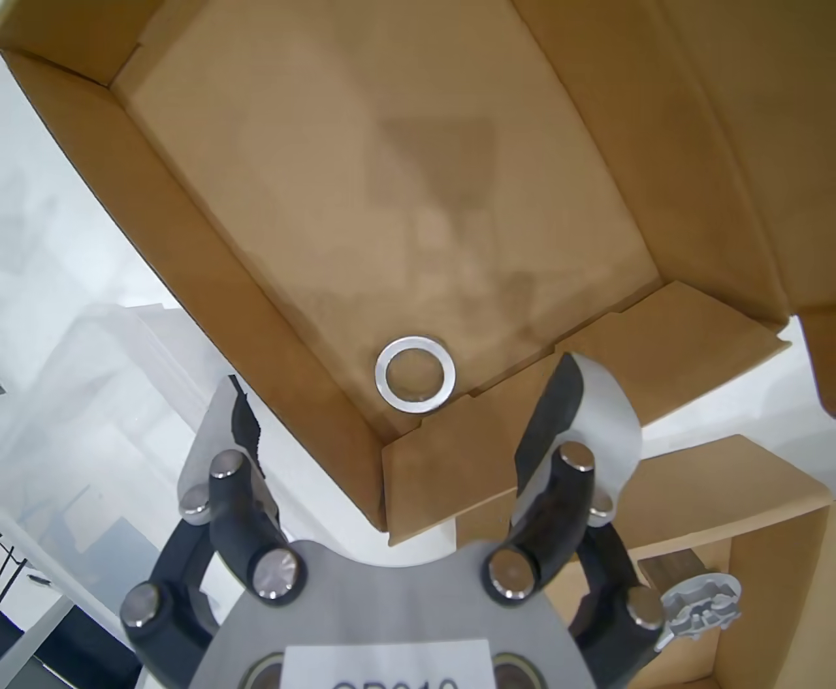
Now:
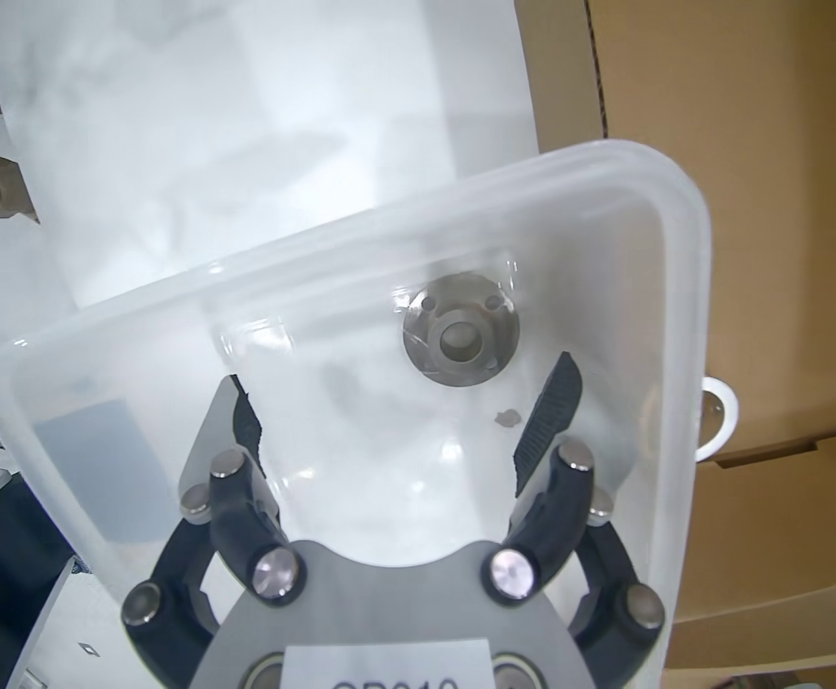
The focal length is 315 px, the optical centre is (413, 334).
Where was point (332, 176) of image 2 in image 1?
[134, 299]
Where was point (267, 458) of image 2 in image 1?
hidden
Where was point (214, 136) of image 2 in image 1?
[71, 301]
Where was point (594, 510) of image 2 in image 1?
on the gripper
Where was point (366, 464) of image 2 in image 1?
hidden
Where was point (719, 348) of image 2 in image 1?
[423, 304]
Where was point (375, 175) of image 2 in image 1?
[154, 288]
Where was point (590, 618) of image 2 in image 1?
on the gripper
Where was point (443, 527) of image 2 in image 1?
[329, 508]
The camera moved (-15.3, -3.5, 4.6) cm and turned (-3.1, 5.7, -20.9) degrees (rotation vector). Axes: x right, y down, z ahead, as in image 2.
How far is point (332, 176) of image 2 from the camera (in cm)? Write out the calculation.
Match in image 1: (134, 299)
Lens distortion: too large to triangulate
Depth ≈ 14.1 cm
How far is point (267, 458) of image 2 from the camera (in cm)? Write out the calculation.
Match in image 1: hidden, so can't triangulate
Depth ≈ 19.1 cm
